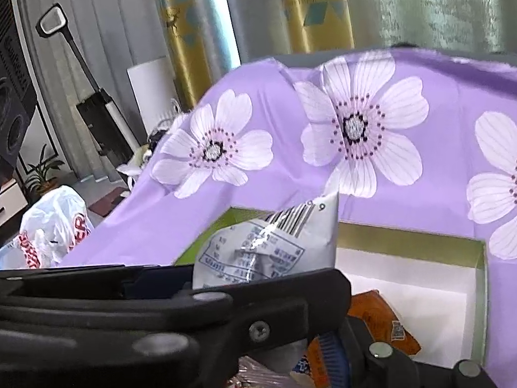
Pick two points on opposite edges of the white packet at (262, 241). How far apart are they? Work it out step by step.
Physical size ≈ 4.8 cm
Edge pixels: (198, 253), (337, 228)
Apparent size = √((337 - 198)² + (253 - 228)²) = 141 px
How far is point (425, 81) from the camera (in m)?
0.365
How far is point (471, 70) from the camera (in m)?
0.304
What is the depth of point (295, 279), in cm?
7.8
